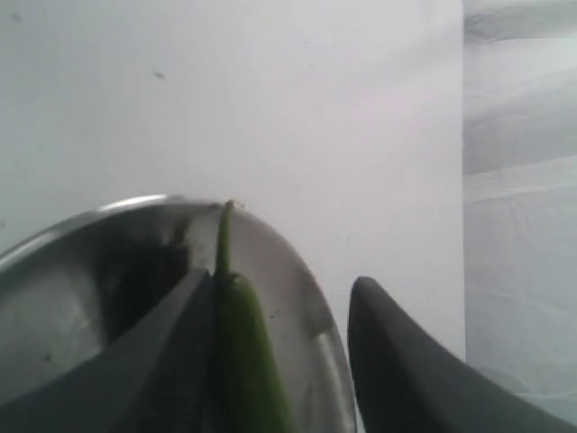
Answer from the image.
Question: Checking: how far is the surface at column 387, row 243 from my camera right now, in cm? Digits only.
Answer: 43.7

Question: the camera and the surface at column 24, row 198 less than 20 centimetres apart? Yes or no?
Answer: yes

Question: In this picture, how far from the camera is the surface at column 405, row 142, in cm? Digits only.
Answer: 55.0

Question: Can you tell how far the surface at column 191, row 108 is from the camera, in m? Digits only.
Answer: 0.245

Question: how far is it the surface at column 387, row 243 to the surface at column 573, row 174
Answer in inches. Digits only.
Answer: 20.5

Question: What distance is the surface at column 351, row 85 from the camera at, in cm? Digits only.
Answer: 44.5

